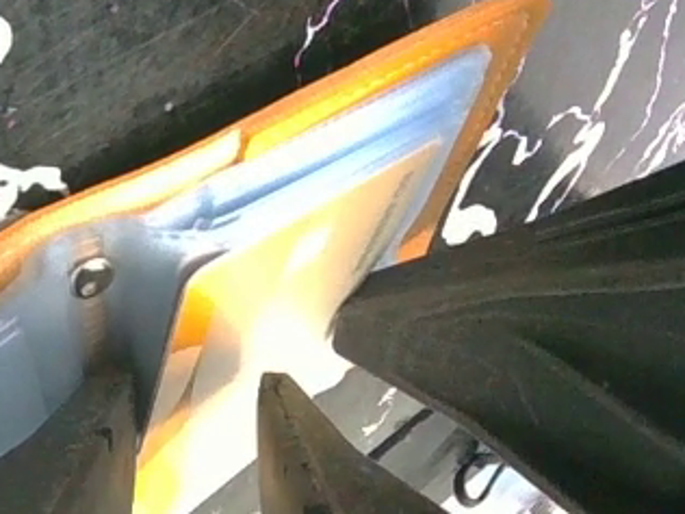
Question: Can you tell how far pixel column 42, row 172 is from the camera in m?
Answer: 0.106 m.

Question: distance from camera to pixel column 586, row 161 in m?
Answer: 0.263 m.

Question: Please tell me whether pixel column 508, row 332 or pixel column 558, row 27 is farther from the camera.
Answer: Pixel column 558, row 27.

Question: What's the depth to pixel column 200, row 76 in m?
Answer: 0.117 m.

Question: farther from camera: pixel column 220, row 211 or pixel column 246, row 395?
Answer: Pixel column 246, row 395.

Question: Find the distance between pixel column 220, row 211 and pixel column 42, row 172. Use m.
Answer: 0.025 m.

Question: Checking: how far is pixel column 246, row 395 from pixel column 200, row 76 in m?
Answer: 0.068 m.

